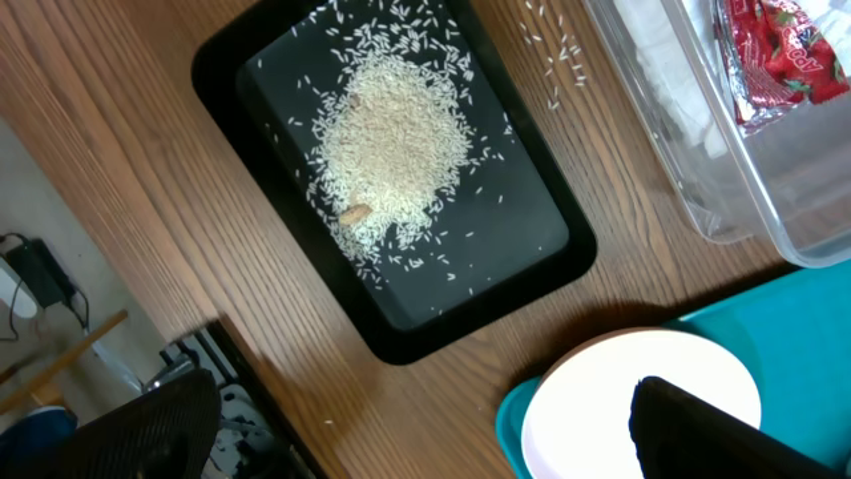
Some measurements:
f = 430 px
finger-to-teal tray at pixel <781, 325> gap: 38 cm
